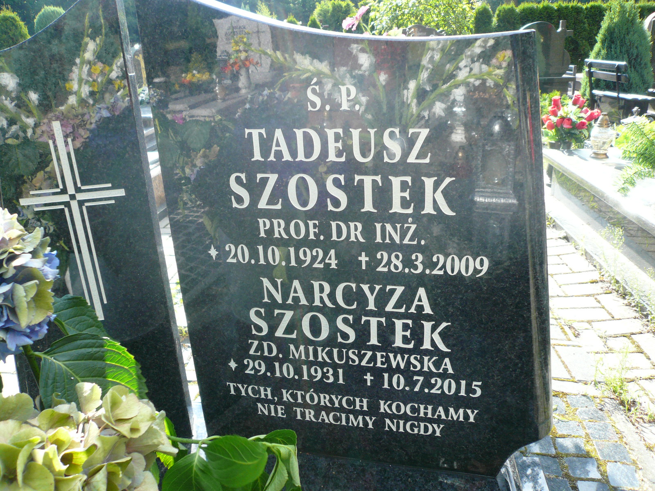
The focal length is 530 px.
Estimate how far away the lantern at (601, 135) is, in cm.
305.3
